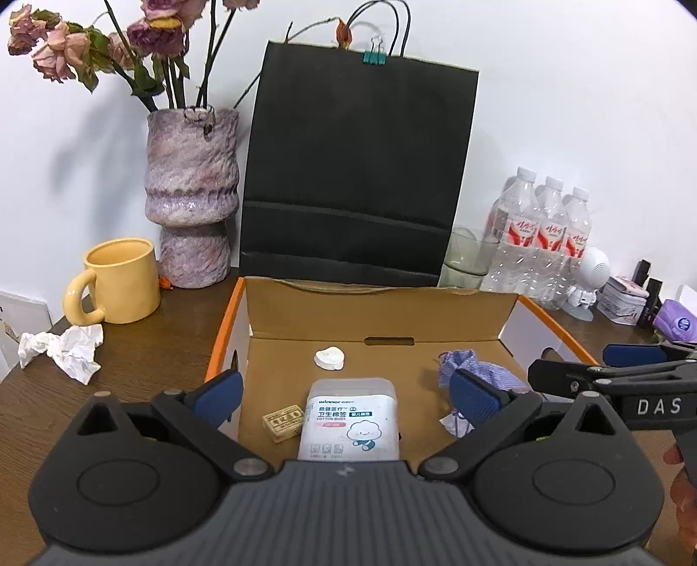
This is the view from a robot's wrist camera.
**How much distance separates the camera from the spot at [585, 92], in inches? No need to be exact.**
From where the picture was taken, the spot at [585, 92] is about 15 inches away.

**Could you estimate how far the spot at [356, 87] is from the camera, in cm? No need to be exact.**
The distance from the camera to the spot at [356, 87] is 32 centimetres.

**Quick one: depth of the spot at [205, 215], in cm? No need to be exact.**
From where the picture was taken, the spot at [205, 215] is about 36 centimetres away.

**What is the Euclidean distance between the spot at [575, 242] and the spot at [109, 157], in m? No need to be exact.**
The vector from the spot at [575, 242] to the spot at [109, 157] has a length of 0.82 metres.

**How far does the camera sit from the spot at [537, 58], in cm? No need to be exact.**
In this image, the depth of the spot at [537, 58] is roughly 36 centimetres.

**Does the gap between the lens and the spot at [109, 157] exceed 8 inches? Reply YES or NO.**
YES.

